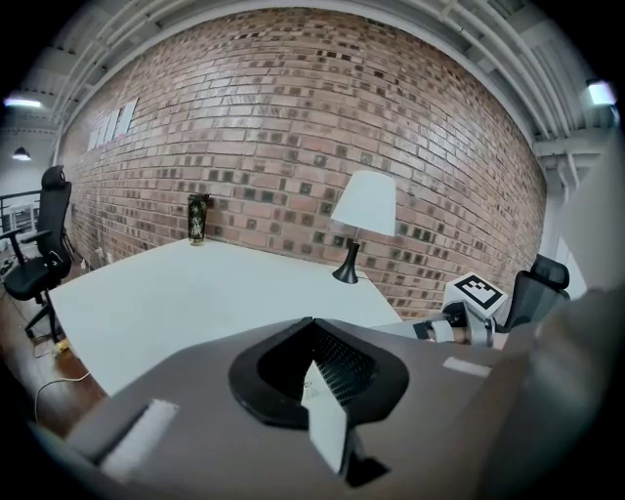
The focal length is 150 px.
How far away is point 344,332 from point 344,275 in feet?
1.470

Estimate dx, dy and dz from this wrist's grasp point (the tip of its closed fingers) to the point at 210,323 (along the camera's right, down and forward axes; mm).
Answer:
(-187, 79, 102)

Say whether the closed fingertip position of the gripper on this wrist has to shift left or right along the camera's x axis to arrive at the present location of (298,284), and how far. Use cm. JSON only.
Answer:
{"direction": "left", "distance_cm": 5.0}

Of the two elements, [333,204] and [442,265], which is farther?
[442,265]

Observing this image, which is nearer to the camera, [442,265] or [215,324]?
[215,324]

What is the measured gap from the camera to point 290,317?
0.286 metres

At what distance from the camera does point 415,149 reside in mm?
523

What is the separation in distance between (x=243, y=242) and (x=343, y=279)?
1.480 ft

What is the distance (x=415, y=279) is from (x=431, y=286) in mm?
143

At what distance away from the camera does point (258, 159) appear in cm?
53.6

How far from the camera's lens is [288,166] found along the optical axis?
1.791 feet

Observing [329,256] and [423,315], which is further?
[423,315]

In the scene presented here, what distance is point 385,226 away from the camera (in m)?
0.401

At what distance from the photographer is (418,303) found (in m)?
0.717

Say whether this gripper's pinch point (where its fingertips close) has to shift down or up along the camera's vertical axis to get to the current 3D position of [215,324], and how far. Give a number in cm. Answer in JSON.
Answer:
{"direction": "down", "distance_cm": 8.1}

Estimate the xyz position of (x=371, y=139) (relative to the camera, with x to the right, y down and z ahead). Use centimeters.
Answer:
(25.0, -46.3, 51.5)

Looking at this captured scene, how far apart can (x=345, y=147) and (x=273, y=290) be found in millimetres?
593

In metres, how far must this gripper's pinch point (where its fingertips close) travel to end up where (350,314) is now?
0.266

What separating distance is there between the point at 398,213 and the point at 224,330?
723 millimetres

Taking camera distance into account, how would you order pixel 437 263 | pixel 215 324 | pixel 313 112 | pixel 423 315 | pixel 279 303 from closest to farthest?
1. pixel 215 324
2. pixel 279 303
3. pixel 313 112
4. pixel 437 263
5. pixel 423 315

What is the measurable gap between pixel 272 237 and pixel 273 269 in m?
0.174

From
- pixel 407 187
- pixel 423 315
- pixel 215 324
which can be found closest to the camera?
pixel 215 324

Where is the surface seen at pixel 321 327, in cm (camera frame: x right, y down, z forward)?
(0.6, 5.3, 9.1)

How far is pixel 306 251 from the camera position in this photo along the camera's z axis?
2.074 ft

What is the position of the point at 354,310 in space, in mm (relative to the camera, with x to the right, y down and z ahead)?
(108, 160, 358)

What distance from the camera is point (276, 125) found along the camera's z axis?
1.639 ft

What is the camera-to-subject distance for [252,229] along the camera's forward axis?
1.992 feet
